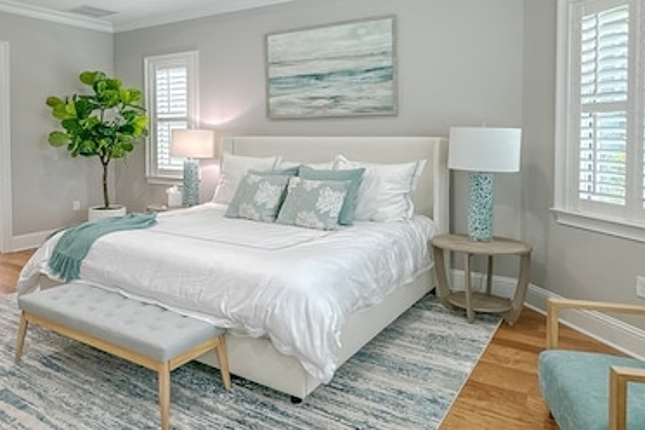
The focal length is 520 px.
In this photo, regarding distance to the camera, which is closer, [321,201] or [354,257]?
[354,257]

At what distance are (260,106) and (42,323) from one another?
335 cm

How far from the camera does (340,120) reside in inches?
199

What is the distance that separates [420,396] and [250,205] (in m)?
1.90

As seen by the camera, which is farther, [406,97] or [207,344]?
[406,97]

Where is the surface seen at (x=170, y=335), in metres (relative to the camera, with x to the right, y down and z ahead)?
(-0.73, 0.57, 2.43)

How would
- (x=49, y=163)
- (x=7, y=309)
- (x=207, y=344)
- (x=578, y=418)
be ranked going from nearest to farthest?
(x=578, y=418) → (x=207, y=344) → (x=7, y=309) → (x=49, y=163)

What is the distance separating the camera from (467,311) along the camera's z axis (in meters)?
3.99

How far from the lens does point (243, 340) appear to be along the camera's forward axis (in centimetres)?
274

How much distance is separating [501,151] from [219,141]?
3.11m

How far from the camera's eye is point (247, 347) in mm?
2741

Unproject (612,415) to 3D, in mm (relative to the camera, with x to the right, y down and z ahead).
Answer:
(934, 651, 1921)

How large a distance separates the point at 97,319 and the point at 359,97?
10.6 feet

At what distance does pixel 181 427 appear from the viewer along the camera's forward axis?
2.41 m

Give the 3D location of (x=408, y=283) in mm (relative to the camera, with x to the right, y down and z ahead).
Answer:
(582, 476, 3859)

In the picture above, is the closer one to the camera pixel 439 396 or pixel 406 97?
pixel 439 396

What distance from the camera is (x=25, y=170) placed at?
5.57m

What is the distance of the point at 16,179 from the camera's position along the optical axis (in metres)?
5.48

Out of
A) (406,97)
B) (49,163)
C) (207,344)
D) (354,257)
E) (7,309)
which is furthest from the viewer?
(49,163)

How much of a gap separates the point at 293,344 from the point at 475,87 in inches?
115

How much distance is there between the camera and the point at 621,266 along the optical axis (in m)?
3.62

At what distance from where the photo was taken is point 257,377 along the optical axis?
9.01 feet

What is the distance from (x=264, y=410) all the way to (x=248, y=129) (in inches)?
140
